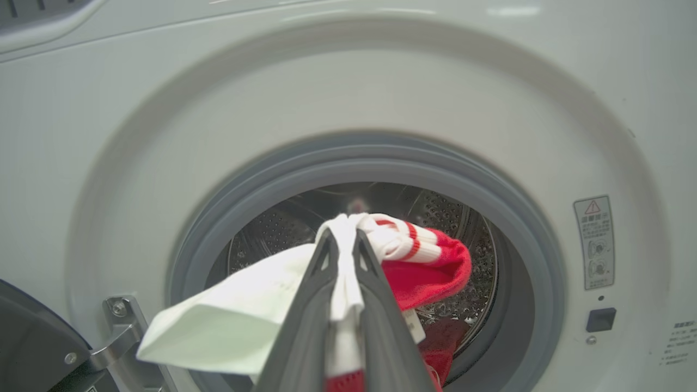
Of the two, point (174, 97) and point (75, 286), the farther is point (75, 286).
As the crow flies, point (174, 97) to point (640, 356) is 39.4 cm.
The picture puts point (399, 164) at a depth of 17.5 cm.
